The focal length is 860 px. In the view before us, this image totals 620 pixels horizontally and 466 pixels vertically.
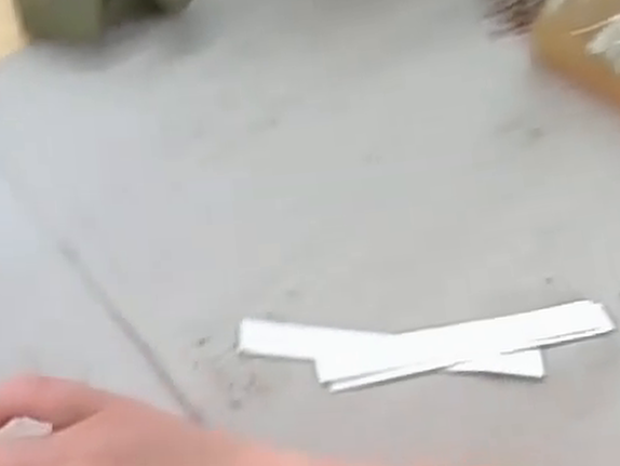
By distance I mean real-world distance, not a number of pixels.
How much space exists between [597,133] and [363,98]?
0.133 m

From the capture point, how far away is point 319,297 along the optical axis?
0.426m

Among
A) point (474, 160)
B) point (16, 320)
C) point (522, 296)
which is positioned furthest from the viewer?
point (474, 160)

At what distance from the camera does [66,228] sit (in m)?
0.423

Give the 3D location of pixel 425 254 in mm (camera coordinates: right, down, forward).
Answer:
(59, 11, 454)

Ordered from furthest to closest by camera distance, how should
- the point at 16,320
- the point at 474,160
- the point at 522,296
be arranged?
the point at 474,160
the point at 522,296
the point at 16,320

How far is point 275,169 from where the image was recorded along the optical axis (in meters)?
0.461

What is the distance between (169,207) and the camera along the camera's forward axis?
1.436ft

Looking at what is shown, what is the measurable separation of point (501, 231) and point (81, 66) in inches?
9.66

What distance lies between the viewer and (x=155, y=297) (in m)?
0.412

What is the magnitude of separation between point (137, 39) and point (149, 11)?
0.060 feet

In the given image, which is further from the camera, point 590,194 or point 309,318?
point 590,194

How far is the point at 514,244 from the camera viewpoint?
0.465 metres

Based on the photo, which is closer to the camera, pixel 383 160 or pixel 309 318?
pixel 309 318

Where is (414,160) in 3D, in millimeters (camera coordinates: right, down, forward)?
(57, -40, 481)

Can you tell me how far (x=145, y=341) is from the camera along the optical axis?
40.0cm

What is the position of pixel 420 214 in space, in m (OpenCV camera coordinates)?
(0.058, -0.010, 0.465)

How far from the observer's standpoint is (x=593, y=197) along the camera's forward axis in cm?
48.3

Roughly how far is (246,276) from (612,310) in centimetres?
18.1

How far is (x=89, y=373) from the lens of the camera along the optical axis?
386mm

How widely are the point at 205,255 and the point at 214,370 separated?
60 millimetres

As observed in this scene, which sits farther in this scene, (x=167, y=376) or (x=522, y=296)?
(x=522, y=296)

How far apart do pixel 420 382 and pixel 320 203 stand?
0.348 feet
